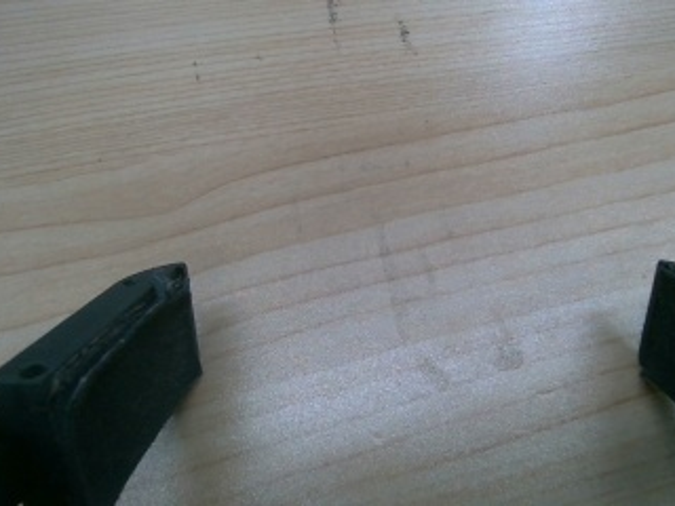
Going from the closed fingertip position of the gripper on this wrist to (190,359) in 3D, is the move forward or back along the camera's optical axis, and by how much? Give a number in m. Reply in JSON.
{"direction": "back", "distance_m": 0.024}

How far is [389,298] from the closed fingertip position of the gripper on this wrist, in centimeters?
0.7

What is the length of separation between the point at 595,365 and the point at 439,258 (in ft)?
0.152

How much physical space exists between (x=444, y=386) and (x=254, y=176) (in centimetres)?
7.7

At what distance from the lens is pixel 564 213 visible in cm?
12.4

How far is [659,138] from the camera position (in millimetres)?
133

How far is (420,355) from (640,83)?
0.116 m

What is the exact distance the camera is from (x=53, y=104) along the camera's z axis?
14.6 centimetres

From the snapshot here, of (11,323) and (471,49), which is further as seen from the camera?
(471,49)

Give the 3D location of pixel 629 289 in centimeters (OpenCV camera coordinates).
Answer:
(7.7, 1.0, 11.5)

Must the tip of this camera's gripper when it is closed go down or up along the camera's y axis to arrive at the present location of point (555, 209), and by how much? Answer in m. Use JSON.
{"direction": "up", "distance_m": 0.020}

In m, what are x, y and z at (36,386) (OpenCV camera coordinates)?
(-0.034, 0.015, 0.055)

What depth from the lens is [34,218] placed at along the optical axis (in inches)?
5.11

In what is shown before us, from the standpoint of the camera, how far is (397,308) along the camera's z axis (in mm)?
116

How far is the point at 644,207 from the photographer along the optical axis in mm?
124

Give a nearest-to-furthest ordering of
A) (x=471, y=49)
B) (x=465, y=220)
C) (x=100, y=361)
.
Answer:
(x=100, y=361) < (x=465, y=220) < (x=471, y=49)

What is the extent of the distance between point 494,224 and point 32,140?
0.448 ft

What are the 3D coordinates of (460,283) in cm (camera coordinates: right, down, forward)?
(3.2, 0.8, 11.8)

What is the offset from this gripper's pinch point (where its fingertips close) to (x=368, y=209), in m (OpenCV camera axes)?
(-0.009, -0.020, 0.015)

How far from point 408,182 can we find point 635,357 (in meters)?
0.074

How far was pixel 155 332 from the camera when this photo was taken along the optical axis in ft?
0.245

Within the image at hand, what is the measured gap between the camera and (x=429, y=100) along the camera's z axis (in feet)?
0.462

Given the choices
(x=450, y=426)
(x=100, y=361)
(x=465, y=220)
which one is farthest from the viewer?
(x=465, y=220)

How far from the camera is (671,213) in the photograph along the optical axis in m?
0.123

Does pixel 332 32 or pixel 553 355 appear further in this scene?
pixel 332 32

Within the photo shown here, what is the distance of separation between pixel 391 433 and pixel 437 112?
0.306 ft
